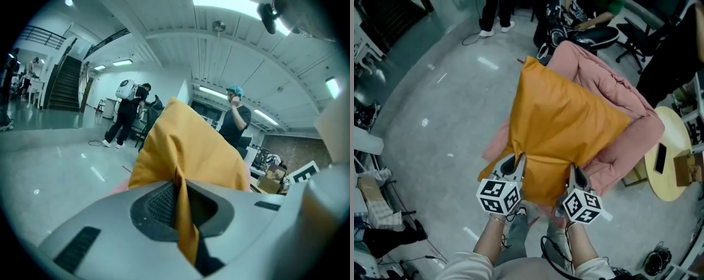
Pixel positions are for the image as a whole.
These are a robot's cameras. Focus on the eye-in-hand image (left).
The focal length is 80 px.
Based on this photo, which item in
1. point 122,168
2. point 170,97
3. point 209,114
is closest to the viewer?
point 122,168

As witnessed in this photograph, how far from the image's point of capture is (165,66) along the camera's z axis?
7.315ft

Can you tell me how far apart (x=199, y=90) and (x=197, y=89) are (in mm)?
109

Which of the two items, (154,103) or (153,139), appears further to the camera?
(154,103)

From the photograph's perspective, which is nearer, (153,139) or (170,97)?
(153,139)

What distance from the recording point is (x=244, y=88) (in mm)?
1929

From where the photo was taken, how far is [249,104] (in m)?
2.326

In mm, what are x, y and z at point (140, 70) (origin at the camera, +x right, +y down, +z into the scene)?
(-1338, -2615, 2441)

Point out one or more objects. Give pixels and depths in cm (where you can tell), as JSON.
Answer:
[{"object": "blue cap", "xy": [235, 90], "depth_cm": 80.4}, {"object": "pillow", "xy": [191, 147]}]

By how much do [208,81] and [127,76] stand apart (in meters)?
3.174

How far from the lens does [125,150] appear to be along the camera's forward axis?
5.652 feet

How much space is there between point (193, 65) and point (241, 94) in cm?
208.0

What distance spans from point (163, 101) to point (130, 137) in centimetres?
150.7

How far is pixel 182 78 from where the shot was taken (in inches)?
85.13

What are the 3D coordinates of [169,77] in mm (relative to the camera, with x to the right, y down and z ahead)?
(-221, -1949, 2235)

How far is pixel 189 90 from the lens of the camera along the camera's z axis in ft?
9.780

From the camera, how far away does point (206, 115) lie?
4.246 meters

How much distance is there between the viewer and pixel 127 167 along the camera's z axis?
1261 millimetres
